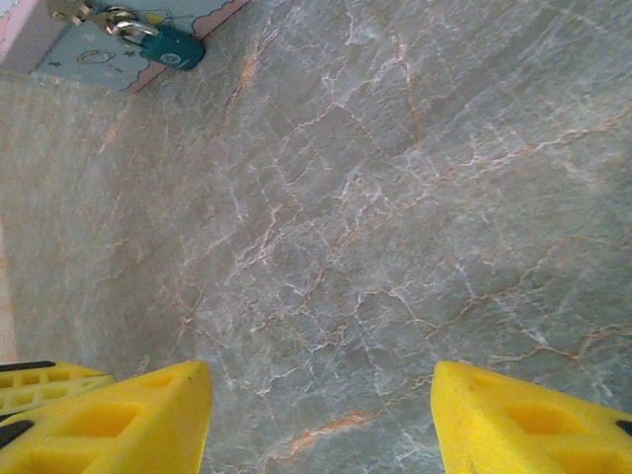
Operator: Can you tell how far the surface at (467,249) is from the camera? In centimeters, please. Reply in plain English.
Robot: Seen from the camera, the surface at (467,249) lies at a depth of 13 cm.
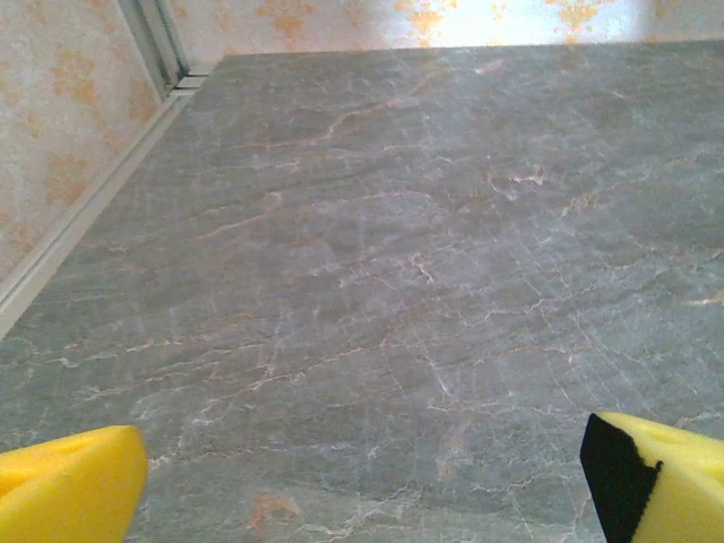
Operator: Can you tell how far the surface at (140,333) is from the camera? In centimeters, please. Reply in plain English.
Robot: Seen from the camera, the surface at (140,333) lies at a depth of 24 cm.
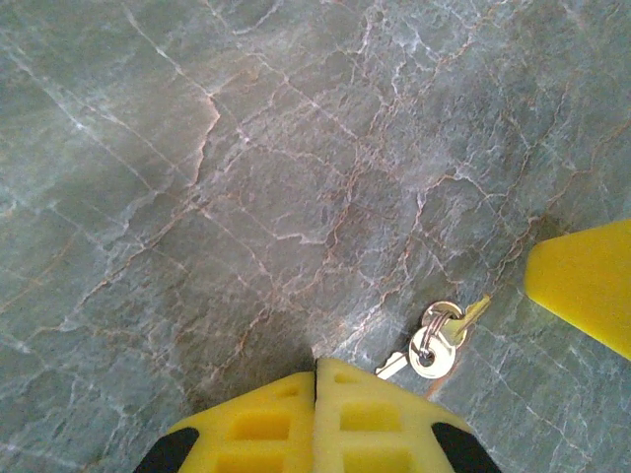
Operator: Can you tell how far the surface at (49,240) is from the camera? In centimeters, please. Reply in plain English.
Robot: Seen from the camera, the surface at (49,240) lies at a depth of 7 cm.
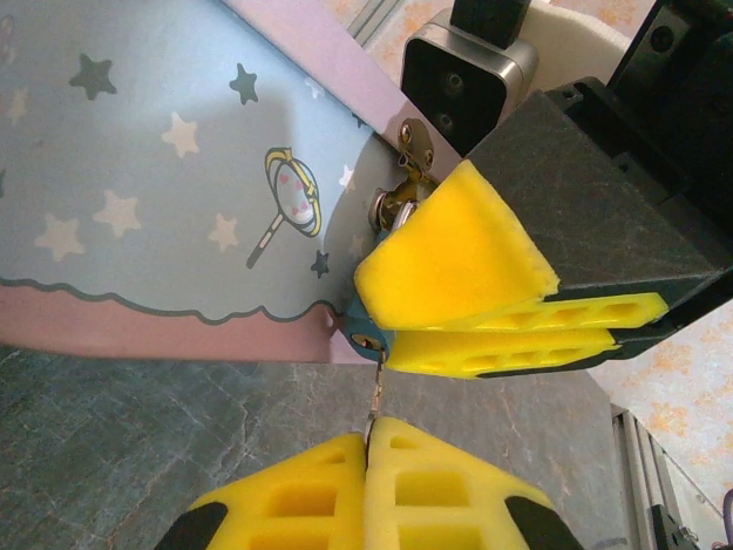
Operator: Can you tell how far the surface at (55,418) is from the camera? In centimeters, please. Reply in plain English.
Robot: Seen from the camera, the surface at (55,418) lies at a depth of 16 cm.
